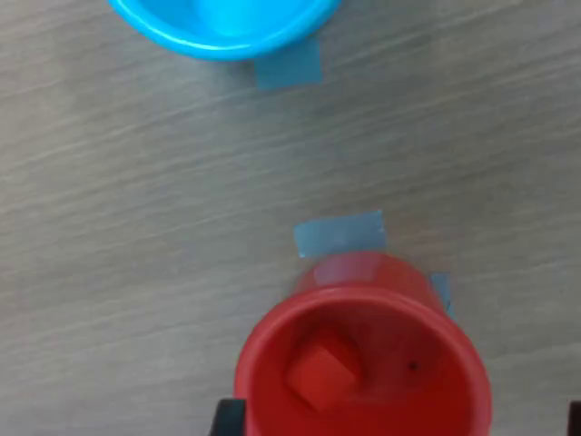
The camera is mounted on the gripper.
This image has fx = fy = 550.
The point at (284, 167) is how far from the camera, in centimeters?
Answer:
It's about 26.6cm away.
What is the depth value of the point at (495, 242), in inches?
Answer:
10.2in or so.
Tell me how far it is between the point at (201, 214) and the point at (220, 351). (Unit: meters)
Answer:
I'd say 0.075m.
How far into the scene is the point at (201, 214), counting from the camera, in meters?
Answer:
Its depth is about 0.279m.
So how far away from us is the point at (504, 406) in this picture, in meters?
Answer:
Approximately 0.277m.
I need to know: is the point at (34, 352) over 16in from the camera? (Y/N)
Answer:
N
